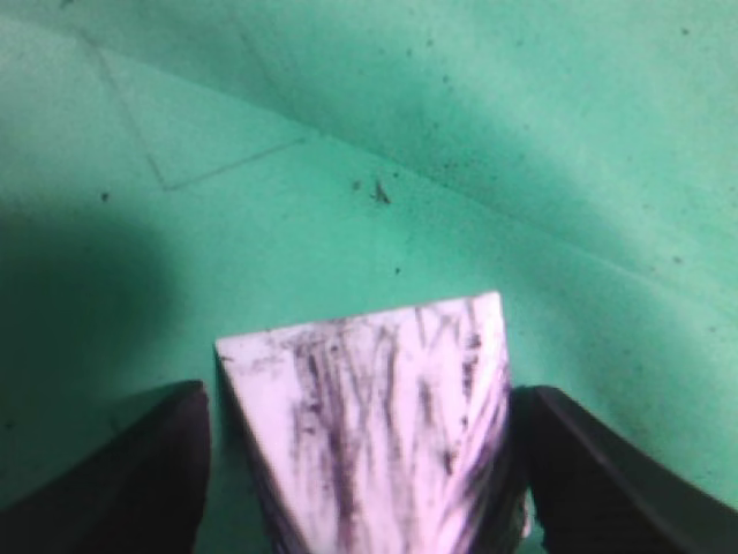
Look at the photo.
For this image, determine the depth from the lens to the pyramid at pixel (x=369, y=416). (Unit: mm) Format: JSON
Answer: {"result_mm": 106}
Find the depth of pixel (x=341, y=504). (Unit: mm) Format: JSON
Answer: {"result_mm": 101}
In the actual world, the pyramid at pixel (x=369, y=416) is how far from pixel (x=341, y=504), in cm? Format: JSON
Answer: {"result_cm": 1.6}
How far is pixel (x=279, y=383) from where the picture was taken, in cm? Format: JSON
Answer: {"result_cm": 10.7}
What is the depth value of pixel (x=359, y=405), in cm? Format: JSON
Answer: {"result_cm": 10.7}
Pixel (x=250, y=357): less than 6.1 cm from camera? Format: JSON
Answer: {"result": false}
